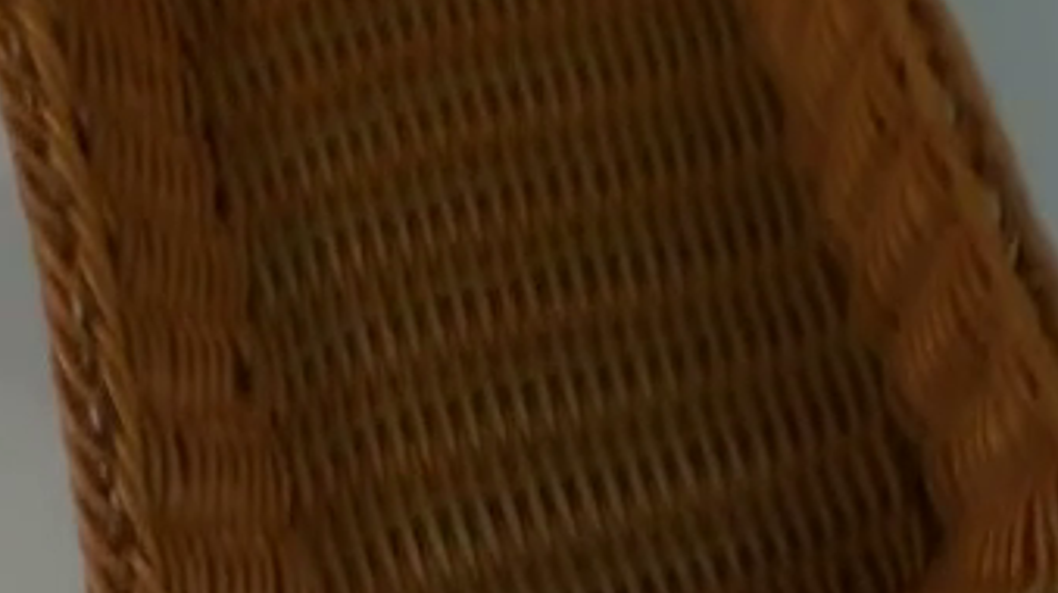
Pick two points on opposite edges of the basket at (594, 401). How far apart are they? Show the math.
Physical span ≈ 18.9 cm
Edges: (48, 319), (997, 130)
Apparent span = √((997 − 48)² + (319 − 130)²) = 968 px
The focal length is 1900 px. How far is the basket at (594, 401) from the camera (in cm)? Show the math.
Depth = focal length × physical span ÷ apparent span = 1900 × 18.9 ÷ 968 = 37.1 cm
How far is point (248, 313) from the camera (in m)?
0.424
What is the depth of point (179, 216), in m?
0.414
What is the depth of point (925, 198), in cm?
38.5
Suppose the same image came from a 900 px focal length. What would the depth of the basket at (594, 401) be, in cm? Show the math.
Depth = focal length × physical span ÷ apparent span = 900 × 18.9 ÷ 968 = 17.6 cm
